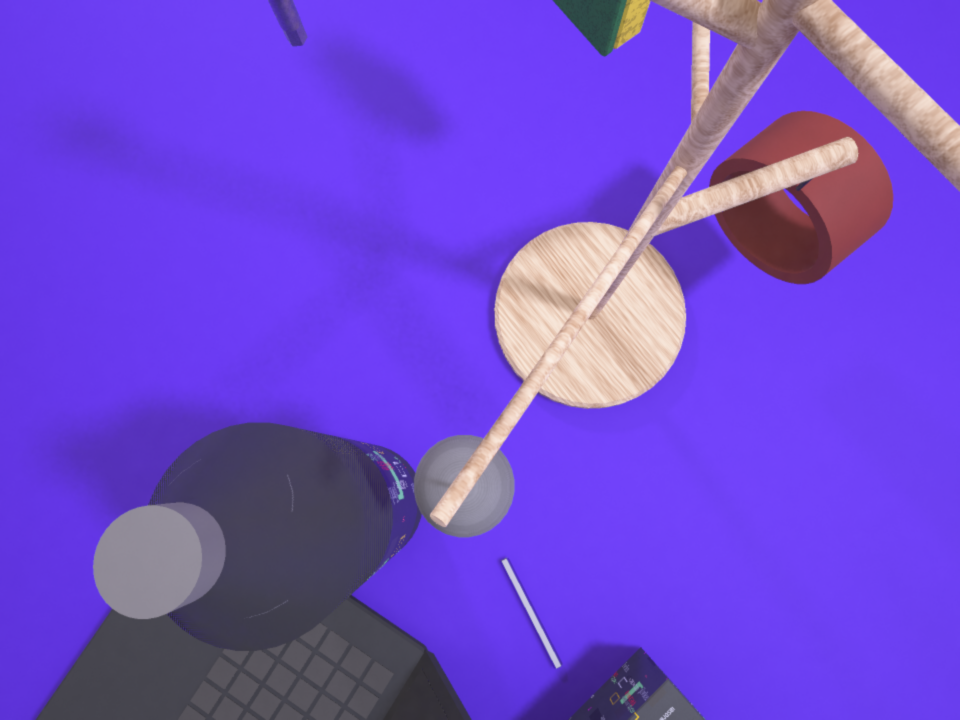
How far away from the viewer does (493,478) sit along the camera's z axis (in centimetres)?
23.6

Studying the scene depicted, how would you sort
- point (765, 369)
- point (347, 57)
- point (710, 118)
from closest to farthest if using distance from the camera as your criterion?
point (710, 118) → point (765, 369) → point (347, 57)

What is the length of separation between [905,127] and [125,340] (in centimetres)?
52.2

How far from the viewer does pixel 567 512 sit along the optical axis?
0.478 metres

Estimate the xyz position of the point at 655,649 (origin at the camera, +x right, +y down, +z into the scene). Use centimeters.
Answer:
(12.7, 21.0, 46.0)

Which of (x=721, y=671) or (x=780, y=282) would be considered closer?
(x=721, y=671)

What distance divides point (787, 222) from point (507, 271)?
0.655 feet

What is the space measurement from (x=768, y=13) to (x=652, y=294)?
1.093ft

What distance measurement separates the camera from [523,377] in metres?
0.484

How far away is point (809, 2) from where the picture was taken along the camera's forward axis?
0.157 metres

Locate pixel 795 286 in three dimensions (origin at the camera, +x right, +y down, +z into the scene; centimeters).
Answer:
(25.1, -5.8, 50.5)

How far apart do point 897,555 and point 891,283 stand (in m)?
0.209

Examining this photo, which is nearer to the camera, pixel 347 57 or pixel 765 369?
pixel 765 369

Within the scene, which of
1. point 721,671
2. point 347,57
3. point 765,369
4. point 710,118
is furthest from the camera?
point 347,57

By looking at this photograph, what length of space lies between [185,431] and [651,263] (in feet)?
1.261

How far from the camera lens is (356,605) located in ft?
1.501

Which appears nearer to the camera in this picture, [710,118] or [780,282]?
[710,118]

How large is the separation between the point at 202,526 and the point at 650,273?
39.5 centimetres

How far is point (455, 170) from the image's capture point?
0.526 metres

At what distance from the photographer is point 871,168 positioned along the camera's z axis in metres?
0.351

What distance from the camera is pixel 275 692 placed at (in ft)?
1.469

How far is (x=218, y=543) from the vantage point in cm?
18.6

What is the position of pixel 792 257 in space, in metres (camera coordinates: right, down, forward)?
(0.205, -0.067, 0.416)
